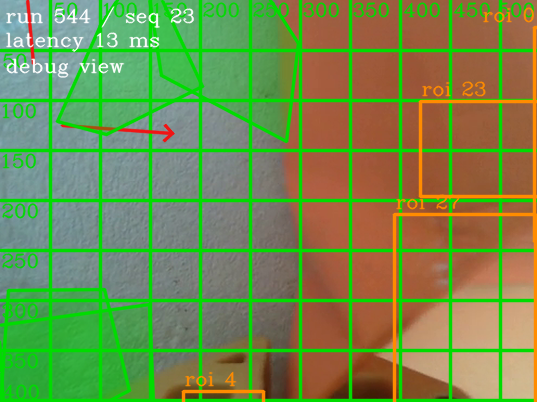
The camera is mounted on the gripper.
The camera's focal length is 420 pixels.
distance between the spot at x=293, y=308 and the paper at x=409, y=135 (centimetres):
5.2
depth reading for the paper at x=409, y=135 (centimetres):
10.5
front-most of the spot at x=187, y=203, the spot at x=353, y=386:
spot at x=353, y=386
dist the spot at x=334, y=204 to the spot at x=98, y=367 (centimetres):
6.4
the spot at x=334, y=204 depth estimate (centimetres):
9.9
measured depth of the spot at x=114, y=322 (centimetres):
9.3
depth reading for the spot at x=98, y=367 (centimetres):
9.2
